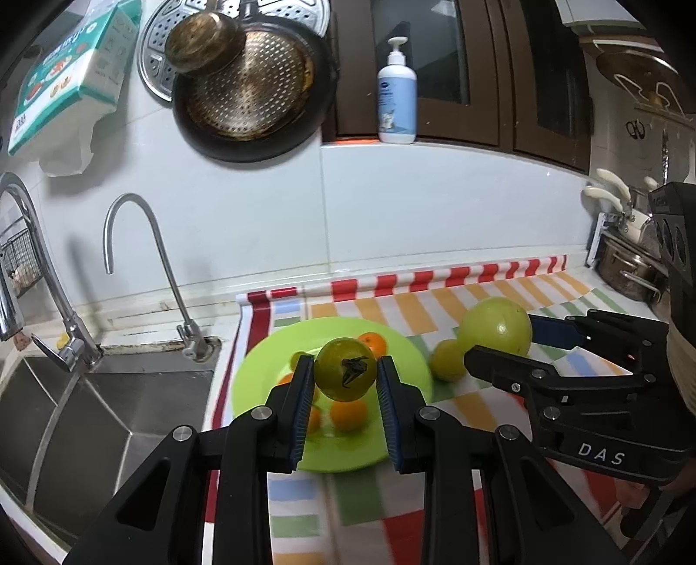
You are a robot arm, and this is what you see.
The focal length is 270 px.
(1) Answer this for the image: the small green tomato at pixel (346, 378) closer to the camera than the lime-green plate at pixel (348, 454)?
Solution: Yes
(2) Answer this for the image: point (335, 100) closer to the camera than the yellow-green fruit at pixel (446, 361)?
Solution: No
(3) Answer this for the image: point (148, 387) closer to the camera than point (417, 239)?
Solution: Yes
